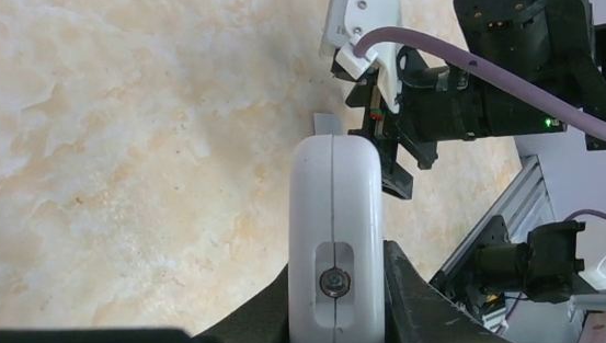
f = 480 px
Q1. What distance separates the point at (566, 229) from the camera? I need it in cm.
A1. Around 51 cm.

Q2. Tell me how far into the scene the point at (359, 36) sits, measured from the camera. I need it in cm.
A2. Looks like 30 cm.

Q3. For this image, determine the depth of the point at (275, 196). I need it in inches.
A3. The point at (275, 196) sits about 16 in away.

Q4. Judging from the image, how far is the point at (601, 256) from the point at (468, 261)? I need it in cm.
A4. 17 cm or so.

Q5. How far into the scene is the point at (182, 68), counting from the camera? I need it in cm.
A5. Depth: 36 cm.

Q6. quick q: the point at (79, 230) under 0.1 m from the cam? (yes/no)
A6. no

